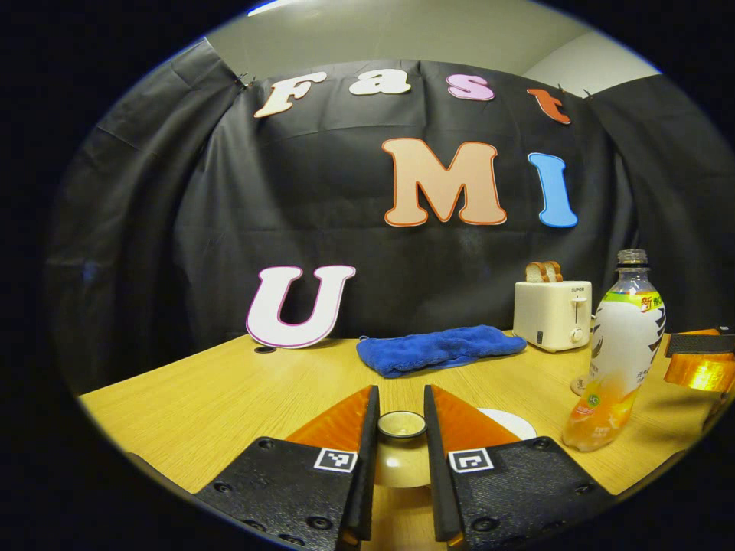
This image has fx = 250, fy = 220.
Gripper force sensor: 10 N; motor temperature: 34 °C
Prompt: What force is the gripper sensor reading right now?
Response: The gripper force sensor reads 10 N.

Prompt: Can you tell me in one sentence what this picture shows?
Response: A two-jawed gripper reaches over a light wooden table holding a blue cloth, a cream toaster and a plastic bottle, with large colourful letters on and in front of a black curtain behind.

Prompt: Could you estimate how far the point at pixel column 402, row 423 is from the camera?
Response: The point at pixel column 402, row 423 appears at a camera distance of 10.0 centimeters.

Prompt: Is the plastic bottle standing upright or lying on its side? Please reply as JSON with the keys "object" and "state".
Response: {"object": "plastic bottle", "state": "upright"}

